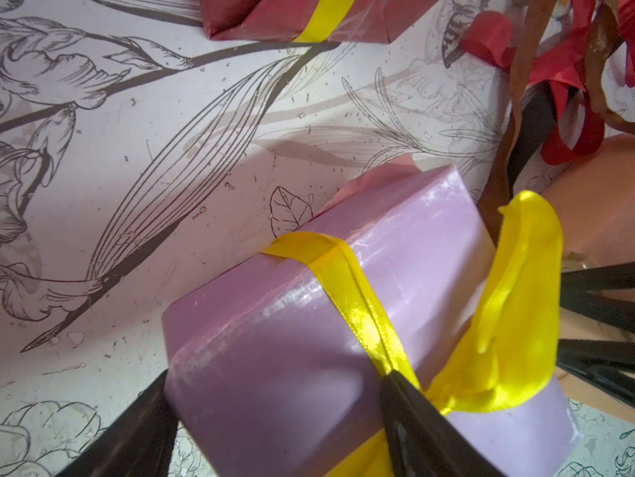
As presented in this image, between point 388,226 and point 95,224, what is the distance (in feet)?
0.479

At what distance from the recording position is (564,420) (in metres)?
0.132

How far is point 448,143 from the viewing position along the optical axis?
0.717 feet

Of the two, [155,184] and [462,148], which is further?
[462,148]

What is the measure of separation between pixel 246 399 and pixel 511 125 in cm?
26.8

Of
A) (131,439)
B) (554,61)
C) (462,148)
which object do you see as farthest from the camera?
(554,61)

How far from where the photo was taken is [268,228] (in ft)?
0.537

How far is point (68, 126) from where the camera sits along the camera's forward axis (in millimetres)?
124

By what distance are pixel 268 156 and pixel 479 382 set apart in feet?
0.471

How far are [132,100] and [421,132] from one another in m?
0.194

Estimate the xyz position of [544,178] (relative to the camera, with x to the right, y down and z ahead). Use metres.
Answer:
(0.192, -0.049, 0.256)

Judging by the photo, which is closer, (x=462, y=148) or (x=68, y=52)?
(x=68, y=52)

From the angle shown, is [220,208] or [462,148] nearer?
[220,208]

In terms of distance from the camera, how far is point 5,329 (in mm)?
112

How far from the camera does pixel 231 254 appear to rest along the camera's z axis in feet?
0.508

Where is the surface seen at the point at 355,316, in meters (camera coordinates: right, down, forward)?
(0.012, 0.024, 0.092)

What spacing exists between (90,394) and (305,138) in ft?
0.598

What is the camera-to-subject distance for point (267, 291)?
84mm

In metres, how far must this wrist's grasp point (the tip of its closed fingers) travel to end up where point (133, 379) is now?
0.096

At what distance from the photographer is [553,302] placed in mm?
110

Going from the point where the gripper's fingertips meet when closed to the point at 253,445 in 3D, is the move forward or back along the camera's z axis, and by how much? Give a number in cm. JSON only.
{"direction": "back", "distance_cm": 1.7}

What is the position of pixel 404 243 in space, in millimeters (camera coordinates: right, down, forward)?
(31, 1, 104)

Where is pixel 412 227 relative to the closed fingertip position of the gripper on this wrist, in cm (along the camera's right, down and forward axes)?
(4.8, -5.3, 1.0)

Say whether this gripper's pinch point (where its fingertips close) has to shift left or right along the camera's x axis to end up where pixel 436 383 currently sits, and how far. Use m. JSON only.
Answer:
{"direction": "right", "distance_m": 0.055}

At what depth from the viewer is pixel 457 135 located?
22.2cm

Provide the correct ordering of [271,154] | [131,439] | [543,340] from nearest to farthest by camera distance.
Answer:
[131,439] < [543,340] < [271,154]

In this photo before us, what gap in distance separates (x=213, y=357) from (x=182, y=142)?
0.397 feet
